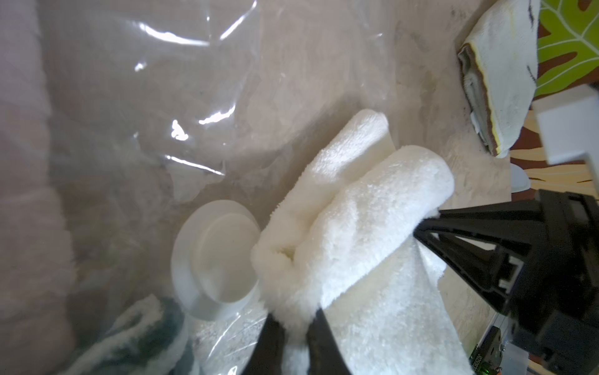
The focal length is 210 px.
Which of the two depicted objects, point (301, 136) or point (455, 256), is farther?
point (455, 256)

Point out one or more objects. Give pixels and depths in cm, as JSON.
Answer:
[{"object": "valve cap", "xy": [217, 259], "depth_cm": 12.5}]

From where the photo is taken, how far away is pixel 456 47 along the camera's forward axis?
27.3 cm

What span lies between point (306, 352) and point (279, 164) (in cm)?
9.9

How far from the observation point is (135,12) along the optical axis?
0.329 feet

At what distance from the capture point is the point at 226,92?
0.123 m

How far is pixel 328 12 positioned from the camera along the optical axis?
16.1 cm

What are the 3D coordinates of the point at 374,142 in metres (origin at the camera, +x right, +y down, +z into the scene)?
(0.057, -0.029, 0.154)

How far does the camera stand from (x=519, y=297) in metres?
0.136

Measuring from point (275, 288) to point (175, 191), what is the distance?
72 mm

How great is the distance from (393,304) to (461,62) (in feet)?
1.035

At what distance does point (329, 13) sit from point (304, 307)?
18.7cm

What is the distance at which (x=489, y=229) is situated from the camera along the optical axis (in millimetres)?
143

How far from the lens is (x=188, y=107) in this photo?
11.4cm

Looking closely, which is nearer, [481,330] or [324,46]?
[324,46]

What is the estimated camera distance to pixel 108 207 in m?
0.098

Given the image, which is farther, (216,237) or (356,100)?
(356,100)

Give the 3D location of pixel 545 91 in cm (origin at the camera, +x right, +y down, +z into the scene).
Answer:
(48.0, -16.8, 40.4)
